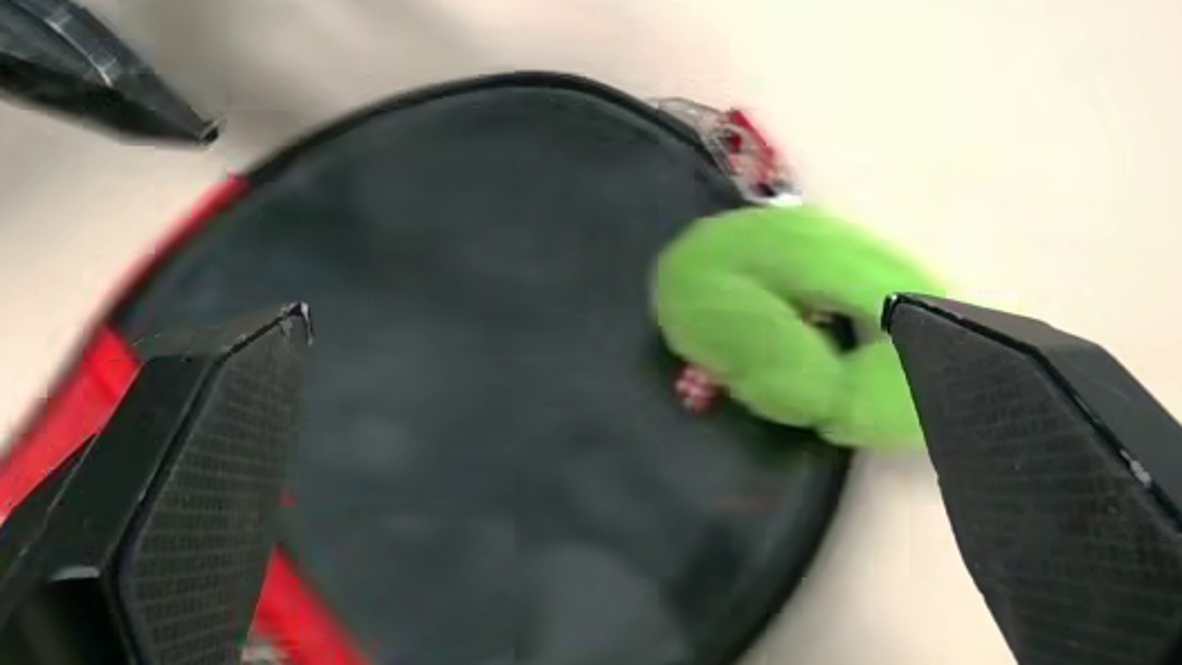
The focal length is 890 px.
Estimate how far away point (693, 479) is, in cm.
21.0
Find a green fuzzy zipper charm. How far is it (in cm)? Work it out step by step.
Location: (747, 286)
Endpoints: (767, 416), (838, 219)
Size in the image = √((838 − 767)² + (416 − 219)²) = 209 px
Actual size ≈ 5.3 cm
Depth = focal length × actual size / size in the image = 890 × 5.3 / 209 = 22.6 cm
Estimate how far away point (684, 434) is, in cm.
21.6
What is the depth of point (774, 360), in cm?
20.2
